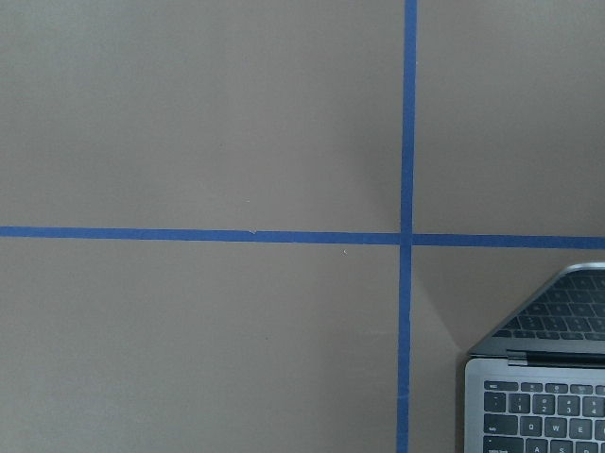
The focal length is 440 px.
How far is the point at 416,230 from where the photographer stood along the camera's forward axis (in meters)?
0.375

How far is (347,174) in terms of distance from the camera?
0.381 metres

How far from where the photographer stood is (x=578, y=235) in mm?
357

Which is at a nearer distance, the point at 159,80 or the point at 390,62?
the point at 390,62

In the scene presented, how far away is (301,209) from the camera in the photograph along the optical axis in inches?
15.27

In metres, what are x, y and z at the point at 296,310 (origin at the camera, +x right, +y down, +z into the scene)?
(-0.005, 0.073, 0.392)

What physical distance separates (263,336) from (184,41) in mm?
276

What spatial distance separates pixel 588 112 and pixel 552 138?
3.4 cm

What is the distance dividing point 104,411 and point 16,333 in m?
0.117

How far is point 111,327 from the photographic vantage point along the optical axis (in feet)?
1.368

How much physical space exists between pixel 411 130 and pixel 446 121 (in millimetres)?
29

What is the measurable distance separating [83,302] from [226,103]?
0.765 feet

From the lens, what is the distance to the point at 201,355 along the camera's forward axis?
0.406 metres

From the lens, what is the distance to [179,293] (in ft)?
1.333

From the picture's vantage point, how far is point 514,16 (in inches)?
14.06

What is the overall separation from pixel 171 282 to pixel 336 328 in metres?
0.157

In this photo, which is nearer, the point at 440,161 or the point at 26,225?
the point at 440,161

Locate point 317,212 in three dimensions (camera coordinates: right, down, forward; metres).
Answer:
(0.013, -0.014, 0.386)

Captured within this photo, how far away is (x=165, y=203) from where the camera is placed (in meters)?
0.405

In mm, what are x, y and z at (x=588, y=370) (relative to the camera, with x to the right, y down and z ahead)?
(231, 115, 353)
